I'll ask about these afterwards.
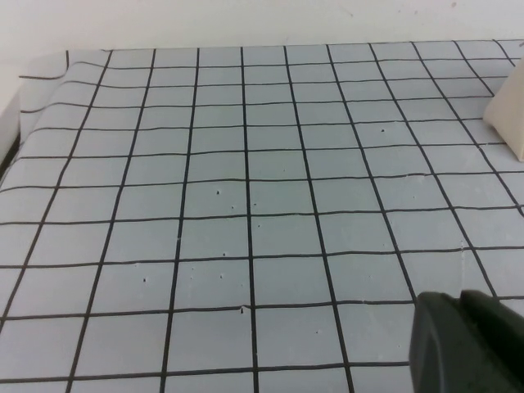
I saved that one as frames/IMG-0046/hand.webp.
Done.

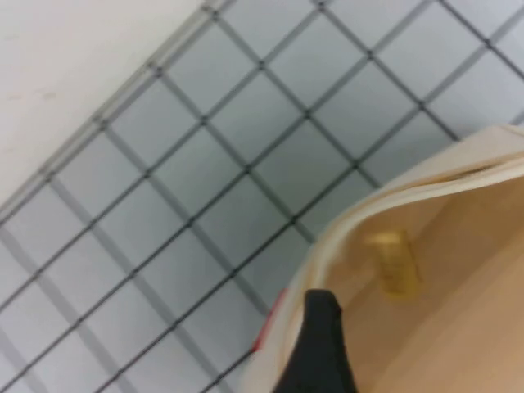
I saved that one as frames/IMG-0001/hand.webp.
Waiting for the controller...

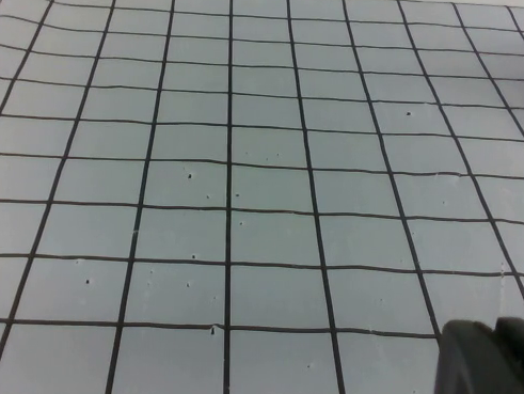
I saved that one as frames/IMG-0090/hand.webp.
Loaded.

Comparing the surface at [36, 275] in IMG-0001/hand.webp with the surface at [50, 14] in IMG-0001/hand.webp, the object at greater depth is the surface at [36, 275] in IMG-0001/hand.webp.
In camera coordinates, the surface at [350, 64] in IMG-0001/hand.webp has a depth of 298 mm.
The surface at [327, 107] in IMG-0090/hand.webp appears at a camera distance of 443 mm.
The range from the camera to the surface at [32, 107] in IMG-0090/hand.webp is 413 mm.
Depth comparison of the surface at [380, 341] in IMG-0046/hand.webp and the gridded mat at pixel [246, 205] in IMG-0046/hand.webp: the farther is the gridded mat at pixel [246, 205] in IMG-0046/hand.webp.
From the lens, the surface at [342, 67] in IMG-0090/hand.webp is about 484 mm away.
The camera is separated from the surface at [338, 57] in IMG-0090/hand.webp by 496 mm.
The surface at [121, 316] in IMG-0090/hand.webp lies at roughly 296 mm from the camera.
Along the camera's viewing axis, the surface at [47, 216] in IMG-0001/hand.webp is 327 mm out.
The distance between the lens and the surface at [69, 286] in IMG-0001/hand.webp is 321 mm.
